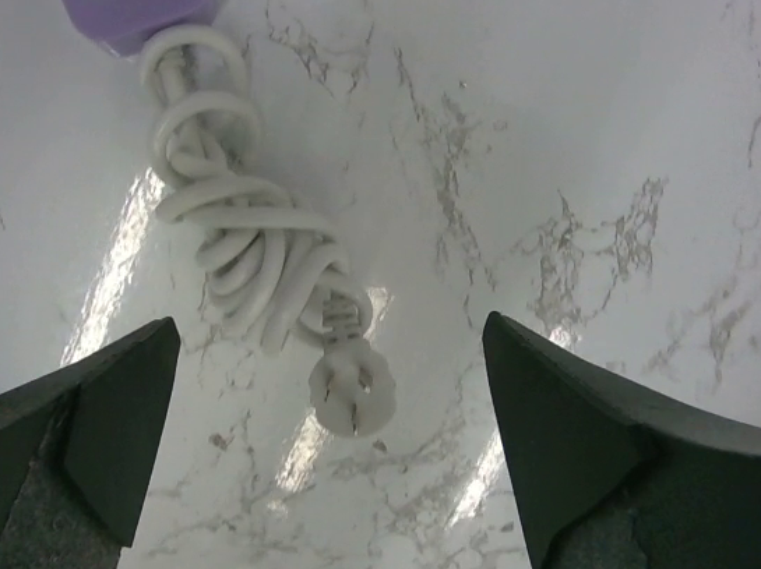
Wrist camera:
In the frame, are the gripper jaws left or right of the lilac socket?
Right.
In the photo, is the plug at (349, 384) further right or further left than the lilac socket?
Right.
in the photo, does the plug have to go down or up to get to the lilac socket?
Up.
